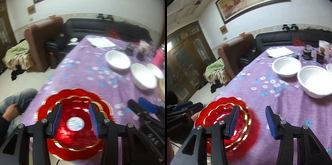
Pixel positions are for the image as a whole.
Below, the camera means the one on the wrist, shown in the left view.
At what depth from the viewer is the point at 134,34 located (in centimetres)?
111.5

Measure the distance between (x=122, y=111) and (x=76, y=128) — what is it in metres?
0.155

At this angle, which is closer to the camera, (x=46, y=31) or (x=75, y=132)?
(x=75, y=132)

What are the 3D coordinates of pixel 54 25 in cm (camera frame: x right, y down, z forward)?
(-50.3, -109.1, 121.9)

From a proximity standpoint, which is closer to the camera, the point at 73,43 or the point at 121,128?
the point at 121,128

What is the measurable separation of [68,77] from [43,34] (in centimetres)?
120.2

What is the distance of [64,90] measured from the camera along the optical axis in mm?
242

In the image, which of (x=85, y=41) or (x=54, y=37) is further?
(x=54, y=37)

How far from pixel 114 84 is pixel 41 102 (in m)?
0.284

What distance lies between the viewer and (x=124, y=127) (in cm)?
6.9

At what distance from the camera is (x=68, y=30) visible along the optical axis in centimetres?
135.6

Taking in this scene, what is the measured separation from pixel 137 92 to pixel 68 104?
28.2 cm

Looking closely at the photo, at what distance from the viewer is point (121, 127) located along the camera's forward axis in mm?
69

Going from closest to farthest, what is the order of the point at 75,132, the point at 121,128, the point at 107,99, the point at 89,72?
the point at 121,128, the point at 75,132, the point at 107,99, the point at 89,72

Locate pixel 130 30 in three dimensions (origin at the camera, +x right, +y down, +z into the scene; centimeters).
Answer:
(93.9, -97.0, 111.4)

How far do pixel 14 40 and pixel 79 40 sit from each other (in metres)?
2.599

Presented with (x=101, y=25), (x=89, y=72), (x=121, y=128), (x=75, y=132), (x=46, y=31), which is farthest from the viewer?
(x=101, y=25)

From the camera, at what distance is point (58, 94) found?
233 millimetres

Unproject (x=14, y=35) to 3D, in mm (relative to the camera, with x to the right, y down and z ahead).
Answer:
(-2486, -1827, 1863)

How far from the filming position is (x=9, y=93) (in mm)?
1136

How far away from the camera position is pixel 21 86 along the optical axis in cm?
125.6

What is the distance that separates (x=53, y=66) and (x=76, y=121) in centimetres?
144.3

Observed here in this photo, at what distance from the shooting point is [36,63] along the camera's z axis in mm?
1284
